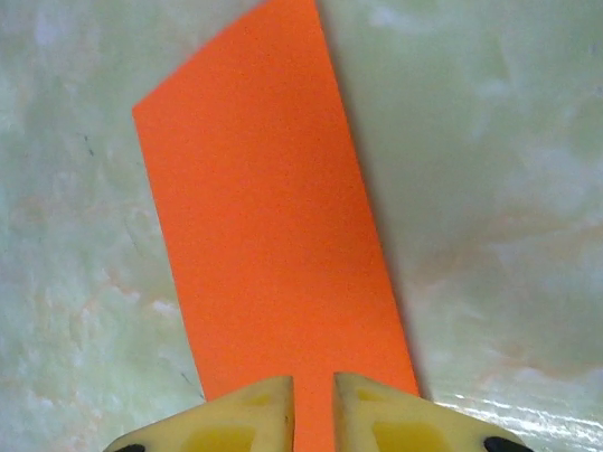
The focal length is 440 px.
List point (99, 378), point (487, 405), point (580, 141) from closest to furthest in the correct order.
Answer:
point (580, 141) → point (487, 405) → point (99, 378)

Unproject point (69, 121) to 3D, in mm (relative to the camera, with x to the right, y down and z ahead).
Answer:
(-113, -51, 212)

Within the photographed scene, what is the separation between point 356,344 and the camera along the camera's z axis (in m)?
0.134

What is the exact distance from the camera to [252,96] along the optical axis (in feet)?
0.475

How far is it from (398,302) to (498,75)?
0.065 meters

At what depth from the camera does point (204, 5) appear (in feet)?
0.497

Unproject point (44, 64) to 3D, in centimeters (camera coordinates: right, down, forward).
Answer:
(-13.0, -8.2, 21.9)

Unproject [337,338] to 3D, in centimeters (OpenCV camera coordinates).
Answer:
(1.1, 3.6, 13.9)

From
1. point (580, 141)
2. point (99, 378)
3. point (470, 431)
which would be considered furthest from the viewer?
point (99, 378)

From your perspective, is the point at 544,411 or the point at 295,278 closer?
the point at 544,411

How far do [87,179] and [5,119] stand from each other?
0.297 feet

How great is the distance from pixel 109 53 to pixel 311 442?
0.176 metres

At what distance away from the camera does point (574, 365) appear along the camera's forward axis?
10.1 cm

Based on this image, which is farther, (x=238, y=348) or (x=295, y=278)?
(x=238, y=348)

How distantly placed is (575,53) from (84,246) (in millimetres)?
218

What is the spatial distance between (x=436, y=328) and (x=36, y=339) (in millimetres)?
257

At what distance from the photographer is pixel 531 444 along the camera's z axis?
109 mm

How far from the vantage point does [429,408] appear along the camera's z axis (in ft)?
0.239

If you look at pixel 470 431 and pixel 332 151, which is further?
pixel 332 151

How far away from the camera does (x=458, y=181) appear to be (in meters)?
0.111

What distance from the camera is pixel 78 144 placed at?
210mm

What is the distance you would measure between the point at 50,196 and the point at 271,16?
167 millimetres

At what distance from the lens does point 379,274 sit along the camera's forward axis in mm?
127
